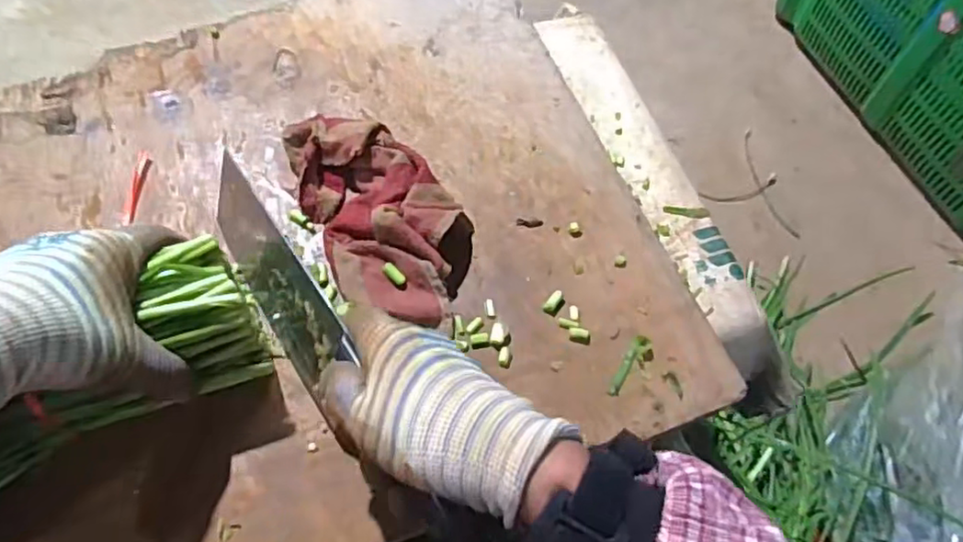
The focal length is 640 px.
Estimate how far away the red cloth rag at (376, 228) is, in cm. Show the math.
Edges: (332, 117), (434, 327)
Real size ≈ 16.7 cm
Apparent size = sqrt((434 - 332)^2 + (327 - 117)^2) = 233 px
Distance from the camera = focal length * real size / apparent size = 640 * 16.7 / 233 = 45.9 cm
